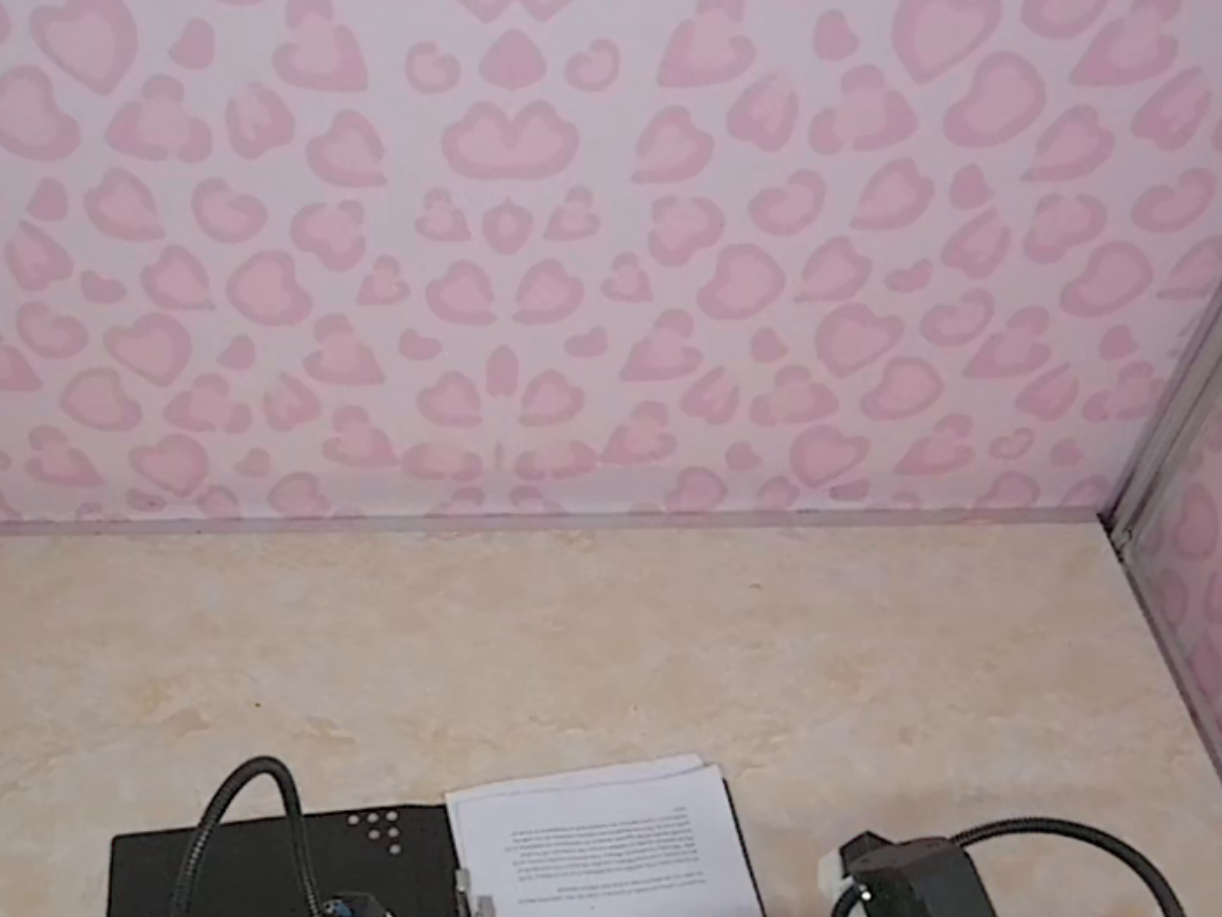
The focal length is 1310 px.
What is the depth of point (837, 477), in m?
1.237
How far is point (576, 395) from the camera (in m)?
1.165
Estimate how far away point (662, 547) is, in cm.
122.0
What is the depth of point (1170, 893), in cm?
71.1
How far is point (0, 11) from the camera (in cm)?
91.0
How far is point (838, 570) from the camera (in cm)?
120.5
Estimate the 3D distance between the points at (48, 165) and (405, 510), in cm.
45.0
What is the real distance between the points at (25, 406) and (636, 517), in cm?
57.3
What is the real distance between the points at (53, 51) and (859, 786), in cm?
82.6
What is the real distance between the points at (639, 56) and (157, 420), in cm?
51.1
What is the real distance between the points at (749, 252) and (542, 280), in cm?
16.8
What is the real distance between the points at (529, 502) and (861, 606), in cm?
32.3
